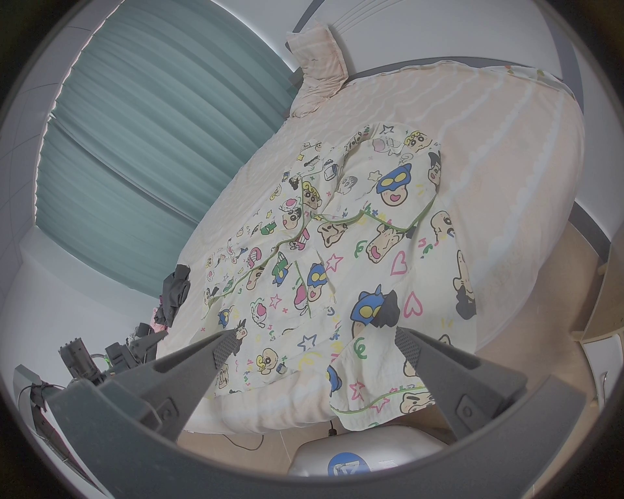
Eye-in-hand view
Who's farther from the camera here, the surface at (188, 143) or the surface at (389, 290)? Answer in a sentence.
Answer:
It's the surface at (188, 143).
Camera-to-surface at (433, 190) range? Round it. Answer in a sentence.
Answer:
It's 15 cm away.
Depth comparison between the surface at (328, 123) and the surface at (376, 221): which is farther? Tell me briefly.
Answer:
Farther: the surface at (328, 123)
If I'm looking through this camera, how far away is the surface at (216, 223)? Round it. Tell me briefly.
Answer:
77 cm or so.
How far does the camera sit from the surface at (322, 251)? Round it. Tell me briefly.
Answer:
Approximately 22 cm.
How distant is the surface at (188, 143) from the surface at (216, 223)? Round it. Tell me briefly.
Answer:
Roughly 105 cm in a straight line.
